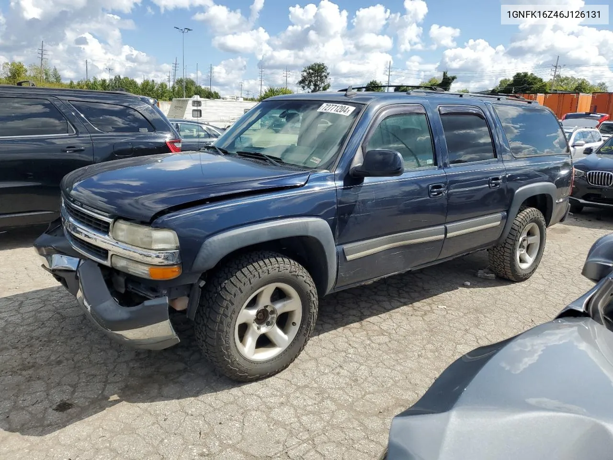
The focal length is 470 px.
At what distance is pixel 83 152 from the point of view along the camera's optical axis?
19.1 ft

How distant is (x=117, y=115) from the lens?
6270 mm

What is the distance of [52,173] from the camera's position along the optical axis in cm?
562

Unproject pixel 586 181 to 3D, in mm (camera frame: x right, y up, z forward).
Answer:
(5209, 905, 8836)

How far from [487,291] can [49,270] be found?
13.2 ft

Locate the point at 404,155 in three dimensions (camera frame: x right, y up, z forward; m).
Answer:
(0.77, 0.59, 3.74)

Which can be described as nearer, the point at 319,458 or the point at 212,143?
the point at 319,458

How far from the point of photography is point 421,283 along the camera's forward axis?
5000 mm

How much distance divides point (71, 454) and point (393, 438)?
1868 millimetres

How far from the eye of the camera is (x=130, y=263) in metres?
2.65

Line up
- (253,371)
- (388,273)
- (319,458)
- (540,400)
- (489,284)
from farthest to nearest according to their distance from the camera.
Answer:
(489,284) → (388,273) → (253,371) → (319,458) → (540,400)

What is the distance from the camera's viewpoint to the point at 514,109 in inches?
195

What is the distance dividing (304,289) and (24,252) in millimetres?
4083

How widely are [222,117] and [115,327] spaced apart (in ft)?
94.3

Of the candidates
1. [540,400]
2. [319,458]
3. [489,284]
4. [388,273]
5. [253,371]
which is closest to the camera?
[540,400]

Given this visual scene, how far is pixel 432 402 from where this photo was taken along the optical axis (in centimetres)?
145

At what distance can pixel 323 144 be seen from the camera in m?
3.46

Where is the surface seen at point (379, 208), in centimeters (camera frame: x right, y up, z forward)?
(53, 16, 345)

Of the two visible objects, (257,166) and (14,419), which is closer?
(14,419)

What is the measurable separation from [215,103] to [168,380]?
93.1 ft

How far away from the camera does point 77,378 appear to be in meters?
3.04

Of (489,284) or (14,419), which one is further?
(489,284)

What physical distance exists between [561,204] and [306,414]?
4101 mm
